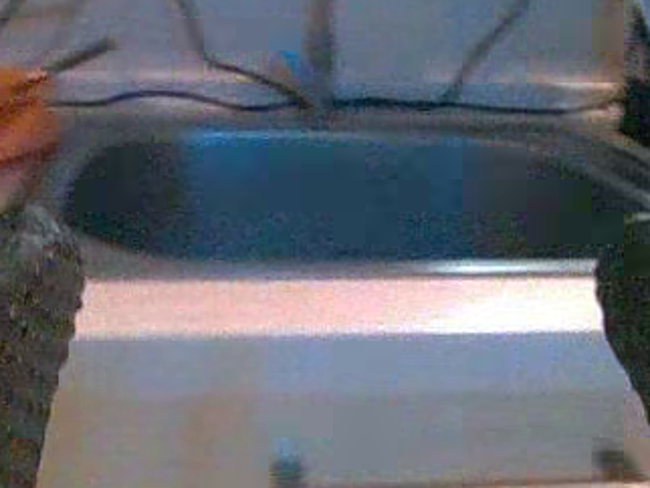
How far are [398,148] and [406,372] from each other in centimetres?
41.1

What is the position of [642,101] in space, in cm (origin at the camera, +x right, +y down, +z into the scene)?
(30.4, -13.8, 79.0)

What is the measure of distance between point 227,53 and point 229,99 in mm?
50

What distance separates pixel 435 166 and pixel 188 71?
0.28 metres

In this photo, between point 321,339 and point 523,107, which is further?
point 523,107

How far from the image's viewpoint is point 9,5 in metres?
0.80

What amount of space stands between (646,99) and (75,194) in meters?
0.54

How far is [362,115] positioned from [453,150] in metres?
0.12

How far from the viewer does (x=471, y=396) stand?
0.43 meters

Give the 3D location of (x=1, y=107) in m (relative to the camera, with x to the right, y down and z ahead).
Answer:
(-0.261, -0.109, 0.631)

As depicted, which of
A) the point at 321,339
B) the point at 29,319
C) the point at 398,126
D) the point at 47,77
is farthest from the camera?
the point at 398,126

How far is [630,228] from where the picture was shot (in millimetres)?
99

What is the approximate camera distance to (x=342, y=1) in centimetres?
86.9

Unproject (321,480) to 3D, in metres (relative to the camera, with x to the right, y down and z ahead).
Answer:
(-0.003, 0.124, 0.439)

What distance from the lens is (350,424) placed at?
0.43 metres

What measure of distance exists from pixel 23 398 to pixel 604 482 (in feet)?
1.40

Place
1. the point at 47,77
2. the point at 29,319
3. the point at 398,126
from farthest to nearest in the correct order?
the point at 398,126, the point at 47,77, the point at 29,319

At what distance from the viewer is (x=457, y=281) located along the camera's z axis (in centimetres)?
47.1

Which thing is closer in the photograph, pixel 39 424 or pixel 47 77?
pixel 39 424

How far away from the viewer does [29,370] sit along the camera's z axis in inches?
3.32

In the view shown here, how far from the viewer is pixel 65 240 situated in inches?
3.81

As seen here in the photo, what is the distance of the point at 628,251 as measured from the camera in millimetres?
99
